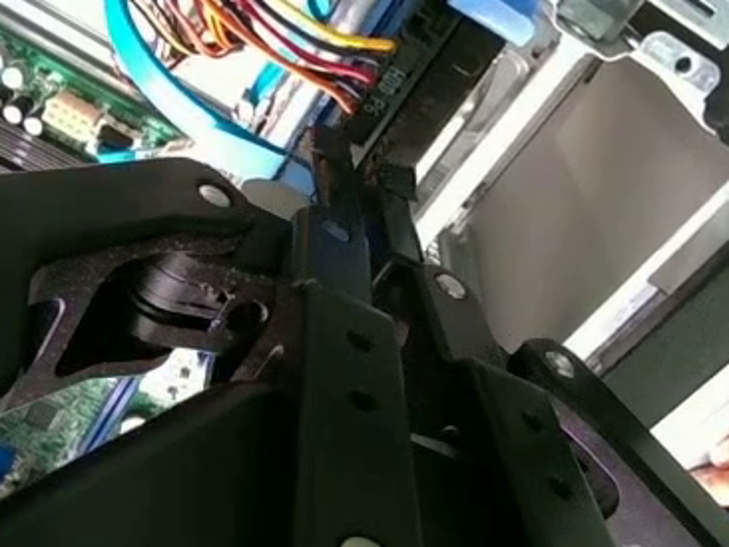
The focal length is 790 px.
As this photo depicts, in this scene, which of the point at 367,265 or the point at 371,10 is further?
the point at 371,10

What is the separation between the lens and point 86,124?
31.2cm

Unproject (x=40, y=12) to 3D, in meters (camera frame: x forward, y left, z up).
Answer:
(0.301, 0.129, 0.105)

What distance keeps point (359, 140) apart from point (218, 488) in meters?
0.10

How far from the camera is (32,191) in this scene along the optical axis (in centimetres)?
9.0

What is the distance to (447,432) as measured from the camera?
10.2cm

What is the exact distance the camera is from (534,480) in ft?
0.29

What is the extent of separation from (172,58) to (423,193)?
159 millimetres

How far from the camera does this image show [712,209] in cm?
16.3

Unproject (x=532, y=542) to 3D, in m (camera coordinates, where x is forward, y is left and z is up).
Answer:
(0.079, -0.016, -0.026)

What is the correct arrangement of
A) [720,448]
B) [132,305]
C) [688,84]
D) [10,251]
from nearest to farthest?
1. [10,251]
2. [132,305]
3. [688,84]
4. [720,448]

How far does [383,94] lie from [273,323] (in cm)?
7.0

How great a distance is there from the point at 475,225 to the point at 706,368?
170 mm

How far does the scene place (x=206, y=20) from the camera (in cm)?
23.9

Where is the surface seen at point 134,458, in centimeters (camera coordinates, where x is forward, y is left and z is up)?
(7.2, 2.1, -1.7)

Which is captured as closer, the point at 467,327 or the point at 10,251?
the point at 10,251

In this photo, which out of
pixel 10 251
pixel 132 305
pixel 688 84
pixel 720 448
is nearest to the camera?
pixel 10 251

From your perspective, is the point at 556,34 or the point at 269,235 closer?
the point at 269,235

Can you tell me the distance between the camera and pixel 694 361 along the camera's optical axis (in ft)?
0.57

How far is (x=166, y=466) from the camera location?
0.240 feet

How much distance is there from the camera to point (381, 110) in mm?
160

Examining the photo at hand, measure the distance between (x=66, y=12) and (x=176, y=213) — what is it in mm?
240
